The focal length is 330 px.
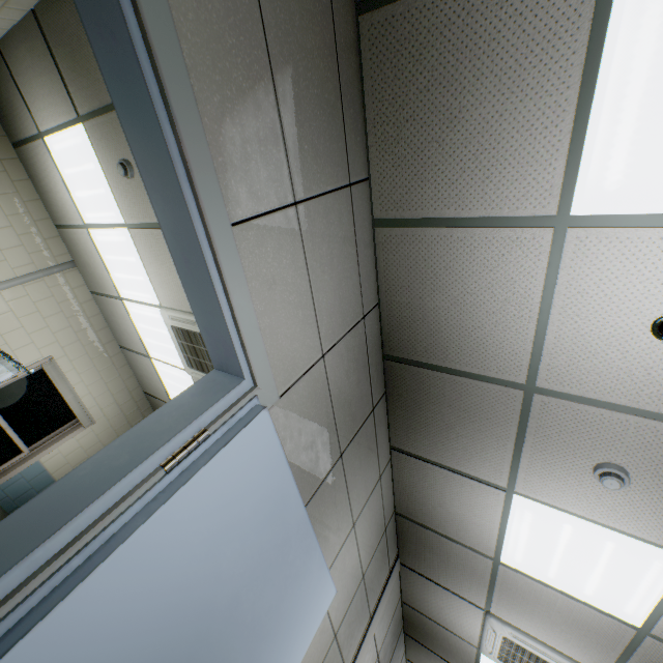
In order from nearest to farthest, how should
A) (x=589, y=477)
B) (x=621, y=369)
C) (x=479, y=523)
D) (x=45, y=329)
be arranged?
(x=621, y=369), (x=589, y=477), (x=479, y=523), (x=45, y=329)

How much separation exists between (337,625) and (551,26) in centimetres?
392

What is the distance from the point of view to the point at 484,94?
148cm

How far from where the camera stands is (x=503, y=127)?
150cm

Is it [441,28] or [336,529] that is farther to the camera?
[336,529]

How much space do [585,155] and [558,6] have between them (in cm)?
55

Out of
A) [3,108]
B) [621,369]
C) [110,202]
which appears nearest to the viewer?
[621,369]

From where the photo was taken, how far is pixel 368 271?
215 centimetres

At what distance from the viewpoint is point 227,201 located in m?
1.17

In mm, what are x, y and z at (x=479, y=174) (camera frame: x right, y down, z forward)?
(730, -776, 1639)

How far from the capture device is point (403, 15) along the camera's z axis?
1.50 m

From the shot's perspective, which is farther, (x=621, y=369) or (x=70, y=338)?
(x=70, y=338)

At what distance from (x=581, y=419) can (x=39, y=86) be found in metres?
5.41

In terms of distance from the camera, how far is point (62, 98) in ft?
10.4

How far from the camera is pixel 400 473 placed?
315 centimetres

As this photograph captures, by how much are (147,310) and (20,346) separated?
1.97m

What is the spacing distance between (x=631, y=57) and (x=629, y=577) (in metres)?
3.09

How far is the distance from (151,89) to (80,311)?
214 inches

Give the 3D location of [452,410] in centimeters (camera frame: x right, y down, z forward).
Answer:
(89, 58, 245)

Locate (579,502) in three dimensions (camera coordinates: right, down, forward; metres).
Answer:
(1.68, 1.16, 2.24)

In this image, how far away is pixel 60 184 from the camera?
13.2 feet

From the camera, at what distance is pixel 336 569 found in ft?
8.20

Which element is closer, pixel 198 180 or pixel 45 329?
pixel 198 180
